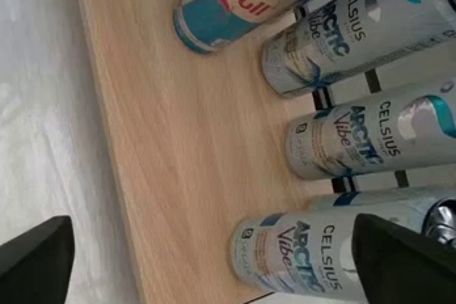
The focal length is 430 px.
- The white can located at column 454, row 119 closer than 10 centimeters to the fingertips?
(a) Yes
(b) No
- b
